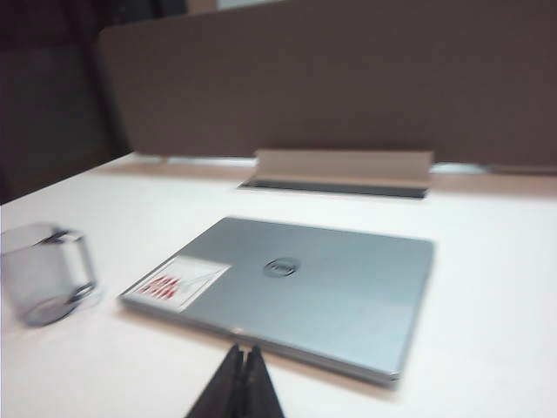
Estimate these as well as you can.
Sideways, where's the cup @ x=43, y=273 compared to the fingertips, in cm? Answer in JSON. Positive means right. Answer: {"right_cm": -26.3}
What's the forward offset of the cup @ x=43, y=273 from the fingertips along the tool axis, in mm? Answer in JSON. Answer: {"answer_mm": 271}
